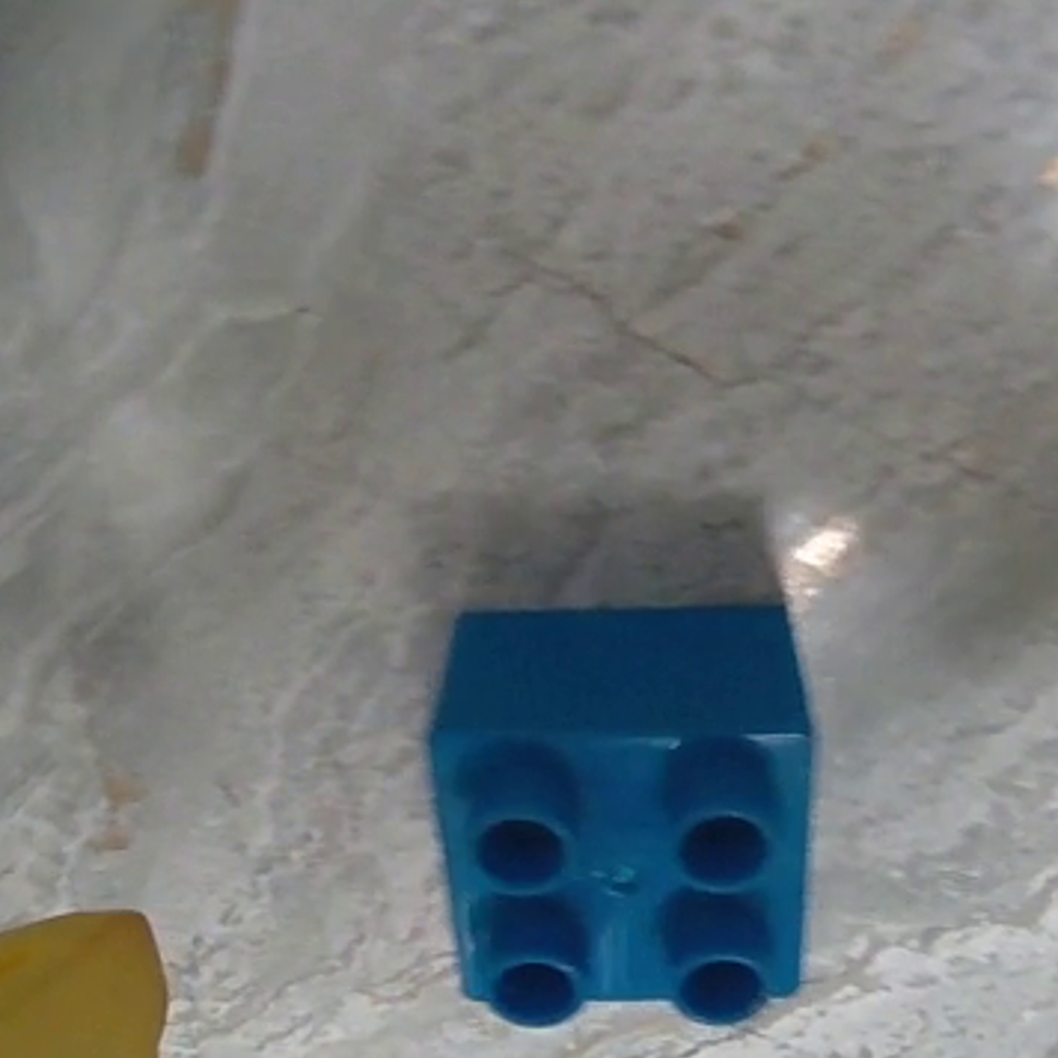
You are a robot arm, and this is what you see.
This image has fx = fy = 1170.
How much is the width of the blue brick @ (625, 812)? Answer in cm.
About 3.1 centimetres.

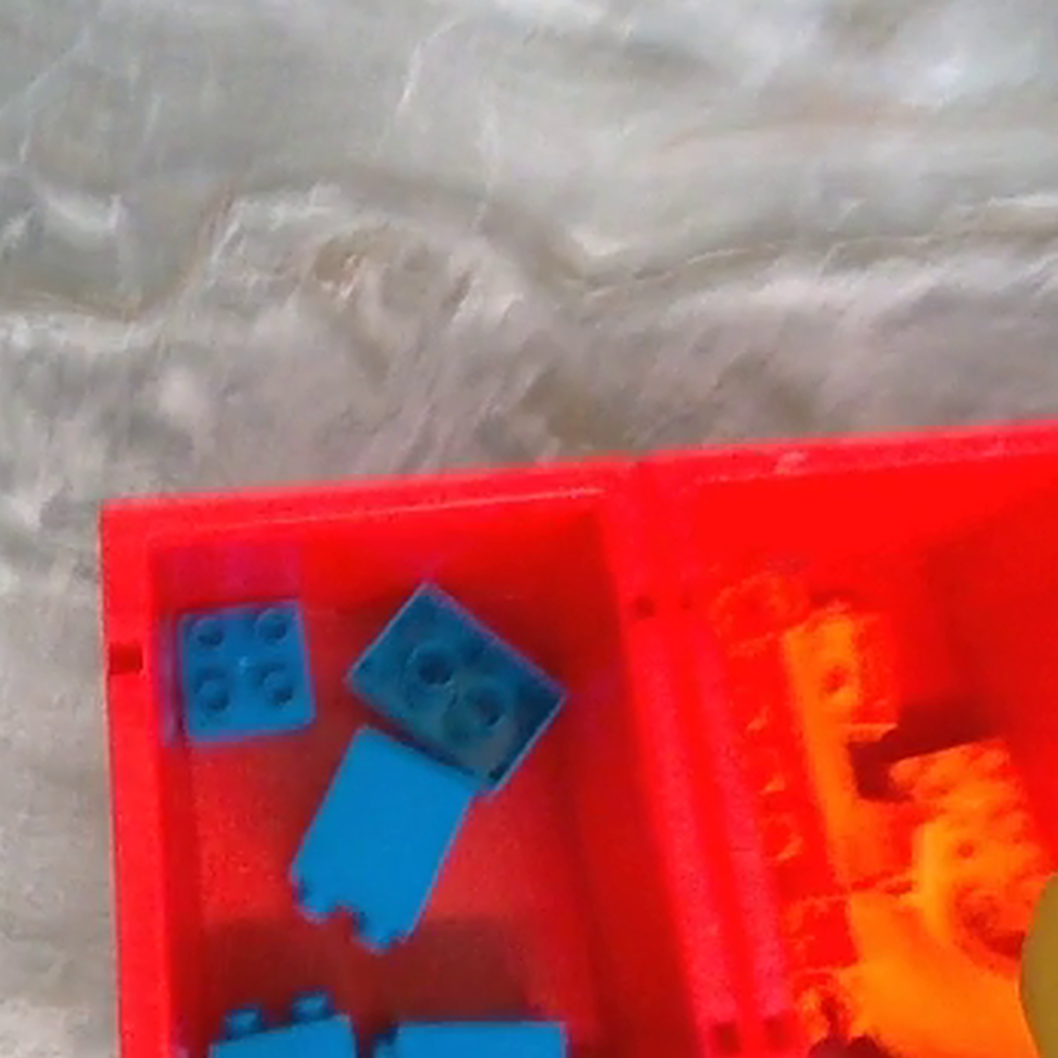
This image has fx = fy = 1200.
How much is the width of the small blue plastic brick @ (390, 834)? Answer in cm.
About 3.2 centimetres.

